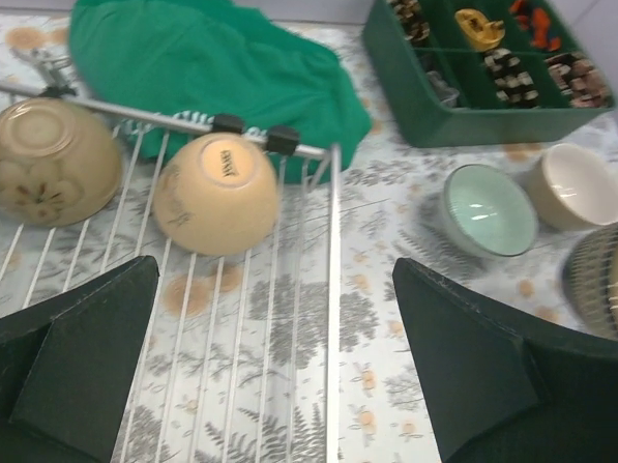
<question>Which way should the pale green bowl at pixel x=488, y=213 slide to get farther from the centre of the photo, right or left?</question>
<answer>Right</answer>
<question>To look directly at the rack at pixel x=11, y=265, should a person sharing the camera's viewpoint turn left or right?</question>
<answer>Left</answer>
